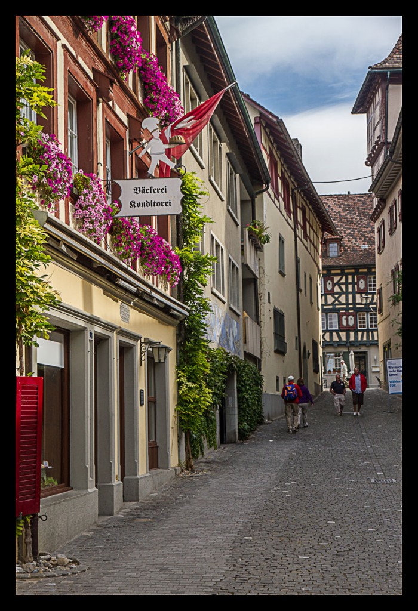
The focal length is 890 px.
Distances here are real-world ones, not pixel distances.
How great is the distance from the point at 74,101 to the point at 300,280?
31.8 m

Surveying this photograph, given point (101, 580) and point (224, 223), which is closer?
point (101, 580)

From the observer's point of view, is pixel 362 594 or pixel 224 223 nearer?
pixel 362 594

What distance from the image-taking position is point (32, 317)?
8.08 m

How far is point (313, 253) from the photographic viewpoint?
5034 centimetres

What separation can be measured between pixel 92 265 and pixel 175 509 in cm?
368

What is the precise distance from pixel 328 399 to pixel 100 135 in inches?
1218

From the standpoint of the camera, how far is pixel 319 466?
1688 cm

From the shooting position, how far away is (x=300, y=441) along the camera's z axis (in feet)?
71.8

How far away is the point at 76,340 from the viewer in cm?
1134

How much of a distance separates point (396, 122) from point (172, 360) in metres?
25.8

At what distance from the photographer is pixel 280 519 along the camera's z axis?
440 inches

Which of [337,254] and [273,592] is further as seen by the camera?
[337,254]

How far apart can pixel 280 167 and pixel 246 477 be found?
23993 millimetres

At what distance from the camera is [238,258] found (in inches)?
1069

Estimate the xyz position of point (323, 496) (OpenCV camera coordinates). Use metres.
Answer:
(1.71, 2.85, 13.28)

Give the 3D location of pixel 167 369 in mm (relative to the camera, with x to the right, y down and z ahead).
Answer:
(-775, 1198, 16594)

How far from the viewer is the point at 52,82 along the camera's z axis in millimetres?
10414

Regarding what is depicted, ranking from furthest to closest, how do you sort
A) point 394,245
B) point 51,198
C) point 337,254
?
point 337,254 → point 394,245 → point 51,198

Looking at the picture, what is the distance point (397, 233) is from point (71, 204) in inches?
1131

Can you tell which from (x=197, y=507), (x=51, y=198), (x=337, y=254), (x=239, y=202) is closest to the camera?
(x=51, y=198)

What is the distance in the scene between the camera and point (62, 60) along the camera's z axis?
10.9 metres

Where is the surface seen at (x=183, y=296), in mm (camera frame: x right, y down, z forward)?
(-508, -185, 17797)
